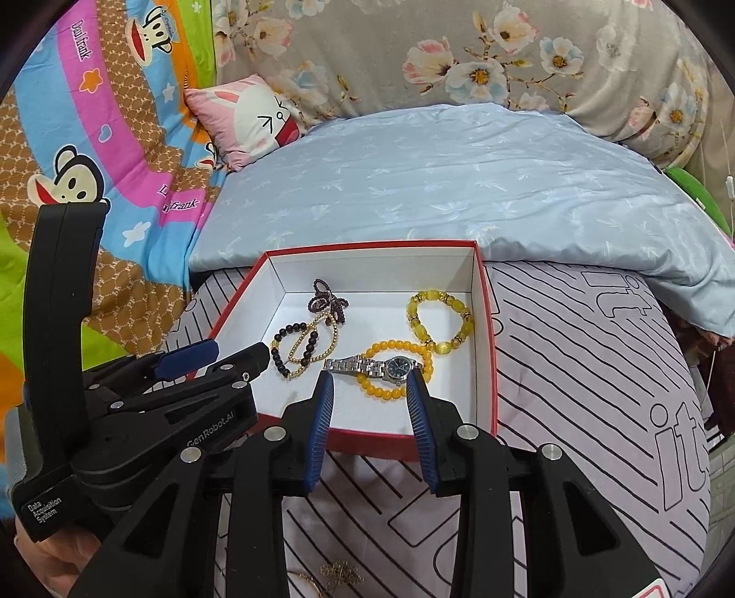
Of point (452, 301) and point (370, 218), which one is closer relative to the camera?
point (452, 301)

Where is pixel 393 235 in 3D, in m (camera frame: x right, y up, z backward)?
(0.029, 0.086, -0.326)

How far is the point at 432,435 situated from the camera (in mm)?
78

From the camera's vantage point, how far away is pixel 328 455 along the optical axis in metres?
0.200

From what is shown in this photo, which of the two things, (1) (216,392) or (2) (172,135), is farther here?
(2) (172,135)

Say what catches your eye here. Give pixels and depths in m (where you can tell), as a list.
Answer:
- orange bead bracelet [395, 347]
- yellow stone bracelet [438, 319]
- silver watch [375, 366]: 0.244 m
- gold chain [337, 574]

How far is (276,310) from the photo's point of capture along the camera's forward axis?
1.079 ft

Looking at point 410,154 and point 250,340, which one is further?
point 410,154

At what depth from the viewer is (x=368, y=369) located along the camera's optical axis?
24.2 cm

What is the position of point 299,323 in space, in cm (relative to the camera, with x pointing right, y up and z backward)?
(-7.6, -1.5, -30.7)

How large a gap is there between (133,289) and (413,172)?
528 millimetres

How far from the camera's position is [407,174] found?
1.495 feet

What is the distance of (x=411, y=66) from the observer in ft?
2.264

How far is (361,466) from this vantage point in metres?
0.191

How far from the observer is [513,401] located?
20.0cm

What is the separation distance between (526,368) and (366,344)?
0.150m

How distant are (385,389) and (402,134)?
0.705m

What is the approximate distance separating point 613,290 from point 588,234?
0.269 ft
